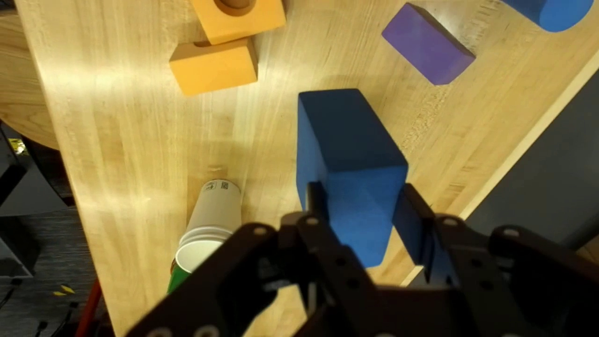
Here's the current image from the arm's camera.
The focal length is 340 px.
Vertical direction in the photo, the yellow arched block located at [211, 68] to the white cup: down.
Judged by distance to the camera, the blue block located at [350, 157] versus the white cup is closer.
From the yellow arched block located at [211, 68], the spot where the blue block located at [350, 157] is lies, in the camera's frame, 0.107m to the right, 0.090m down and 0.167m back.
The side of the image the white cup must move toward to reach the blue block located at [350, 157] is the right.
